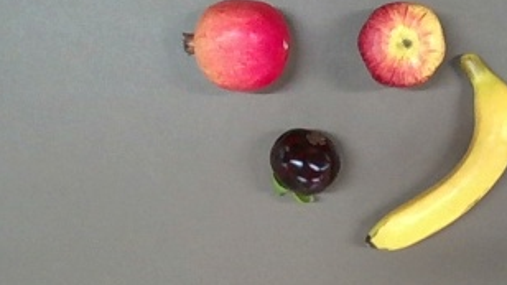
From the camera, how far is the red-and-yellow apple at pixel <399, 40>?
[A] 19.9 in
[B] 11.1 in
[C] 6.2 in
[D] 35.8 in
A
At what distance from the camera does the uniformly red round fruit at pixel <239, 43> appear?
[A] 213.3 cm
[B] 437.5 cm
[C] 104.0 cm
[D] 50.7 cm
D
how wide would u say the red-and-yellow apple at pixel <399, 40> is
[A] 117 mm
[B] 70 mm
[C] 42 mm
B
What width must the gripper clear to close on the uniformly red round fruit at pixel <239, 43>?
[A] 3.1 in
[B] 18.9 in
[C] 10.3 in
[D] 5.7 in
A
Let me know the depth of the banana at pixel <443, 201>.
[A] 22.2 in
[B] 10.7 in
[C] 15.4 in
A
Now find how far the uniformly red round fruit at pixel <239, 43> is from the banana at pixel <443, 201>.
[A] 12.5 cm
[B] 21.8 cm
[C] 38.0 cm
B
